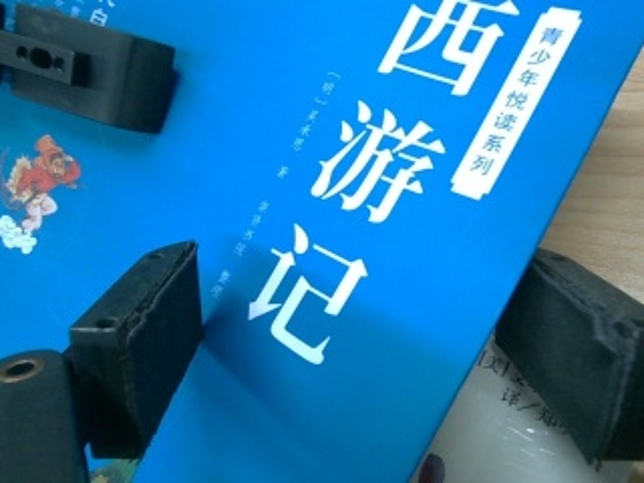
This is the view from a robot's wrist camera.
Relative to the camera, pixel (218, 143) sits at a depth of 10.0 cm.
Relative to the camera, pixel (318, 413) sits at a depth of 7.9 cm.
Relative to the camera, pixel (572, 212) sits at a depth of 12.3 cm.
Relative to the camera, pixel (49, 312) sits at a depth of 11.2 cm.
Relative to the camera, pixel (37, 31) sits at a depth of 10.8 cm.
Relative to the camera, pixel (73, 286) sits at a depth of 11.0 cm.
